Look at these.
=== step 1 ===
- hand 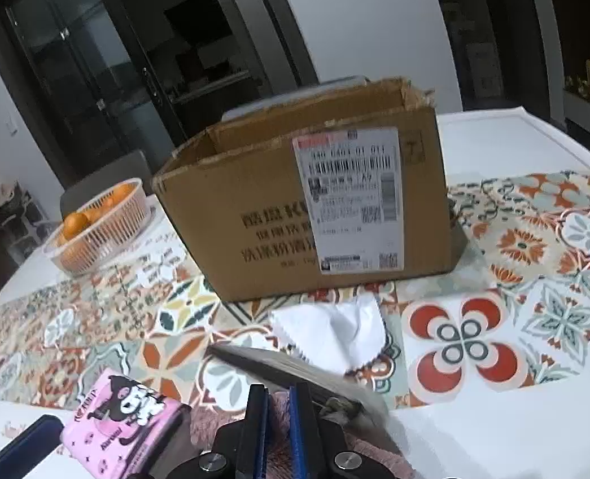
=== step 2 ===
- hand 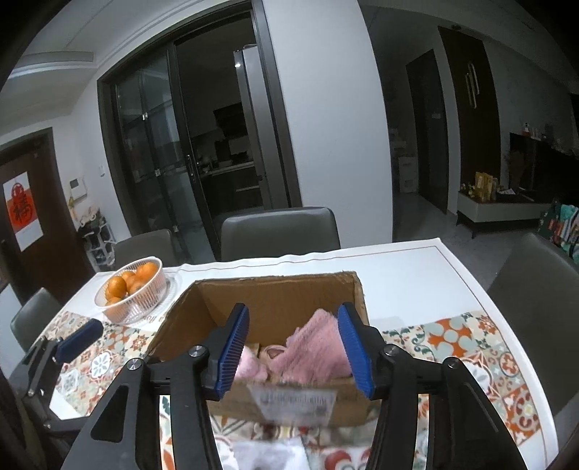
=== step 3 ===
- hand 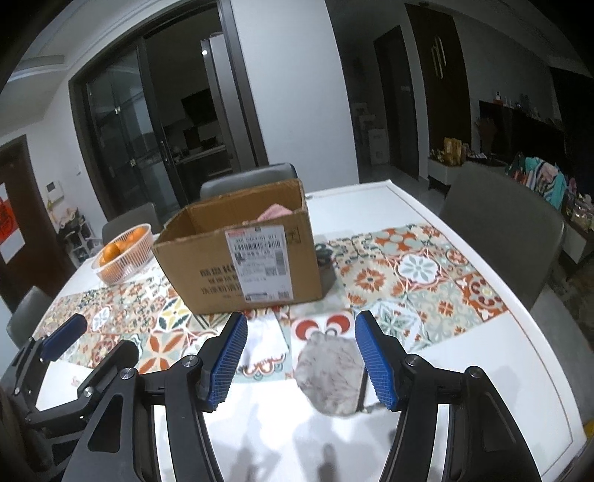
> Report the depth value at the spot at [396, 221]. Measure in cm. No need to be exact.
50
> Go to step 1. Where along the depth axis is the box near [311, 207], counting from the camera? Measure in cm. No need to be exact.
27
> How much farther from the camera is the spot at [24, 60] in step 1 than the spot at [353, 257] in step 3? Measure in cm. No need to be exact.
96
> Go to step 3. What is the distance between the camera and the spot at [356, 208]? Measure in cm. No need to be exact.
59
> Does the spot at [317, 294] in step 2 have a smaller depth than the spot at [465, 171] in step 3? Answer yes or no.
yes
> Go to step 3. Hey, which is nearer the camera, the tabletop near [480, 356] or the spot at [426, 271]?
tabletop near [480, 356]
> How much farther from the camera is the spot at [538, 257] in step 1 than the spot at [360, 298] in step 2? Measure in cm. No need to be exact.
5
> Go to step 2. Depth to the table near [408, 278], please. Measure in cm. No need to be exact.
45
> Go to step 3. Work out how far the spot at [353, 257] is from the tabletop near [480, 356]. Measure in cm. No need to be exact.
29
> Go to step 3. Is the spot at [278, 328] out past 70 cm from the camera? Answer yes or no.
no
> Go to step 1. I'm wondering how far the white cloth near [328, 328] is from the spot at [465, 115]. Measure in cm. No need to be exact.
57
